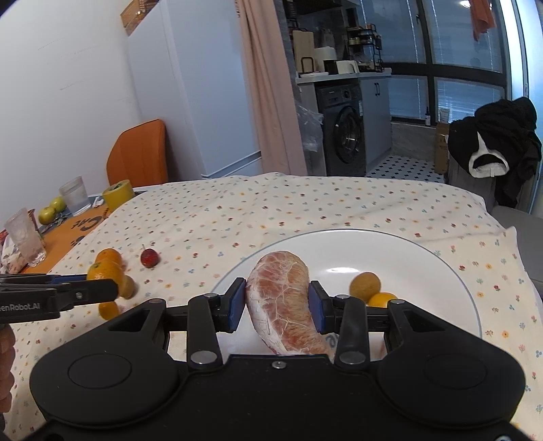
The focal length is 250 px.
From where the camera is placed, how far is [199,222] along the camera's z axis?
381mm

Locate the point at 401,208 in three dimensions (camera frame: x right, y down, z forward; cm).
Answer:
(16.7, -2.3, 31.8)

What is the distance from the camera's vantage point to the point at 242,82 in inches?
40.42

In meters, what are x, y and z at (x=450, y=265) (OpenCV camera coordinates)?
(0.174, 0.042, 0.213)

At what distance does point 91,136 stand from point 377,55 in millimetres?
2582

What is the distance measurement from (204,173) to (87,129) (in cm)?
74.7

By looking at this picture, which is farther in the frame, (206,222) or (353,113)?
(353,113)

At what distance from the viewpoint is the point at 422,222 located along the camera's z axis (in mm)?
287

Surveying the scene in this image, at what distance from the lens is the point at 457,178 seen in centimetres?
85.9

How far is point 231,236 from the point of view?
0.324 metres

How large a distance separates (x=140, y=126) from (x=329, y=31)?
2.154m

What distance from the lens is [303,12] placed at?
156.8 centimetres

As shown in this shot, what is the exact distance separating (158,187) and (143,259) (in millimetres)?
331

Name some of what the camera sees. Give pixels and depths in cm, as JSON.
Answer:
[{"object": "round white plate", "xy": [343, 270], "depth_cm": 22.4}]

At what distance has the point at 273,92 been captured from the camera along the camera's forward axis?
1.108 m

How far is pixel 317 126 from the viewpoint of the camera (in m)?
1.389

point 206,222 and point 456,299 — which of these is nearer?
point 456,299
